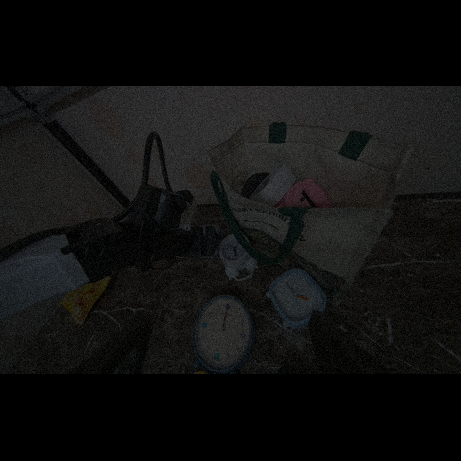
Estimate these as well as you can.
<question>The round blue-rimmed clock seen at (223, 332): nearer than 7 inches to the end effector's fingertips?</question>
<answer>No</answer>
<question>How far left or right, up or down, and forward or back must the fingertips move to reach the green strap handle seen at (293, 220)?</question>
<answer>3.0 inches to the right, then 0.3 inches up, then 4.7 inches forward</answer>
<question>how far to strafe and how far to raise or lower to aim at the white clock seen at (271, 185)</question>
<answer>3.1 inches to the right, then 0.7 inches up</answer>
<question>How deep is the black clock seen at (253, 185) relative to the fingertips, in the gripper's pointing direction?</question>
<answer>13.7 inches</answer>
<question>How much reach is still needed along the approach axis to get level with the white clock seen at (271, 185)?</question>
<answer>9.9 inches</answer>
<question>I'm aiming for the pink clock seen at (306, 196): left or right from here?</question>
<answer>Right</answer>
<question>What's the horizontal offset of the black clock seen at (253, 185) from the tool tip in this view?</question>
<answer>2.3 inches to the right</answer>
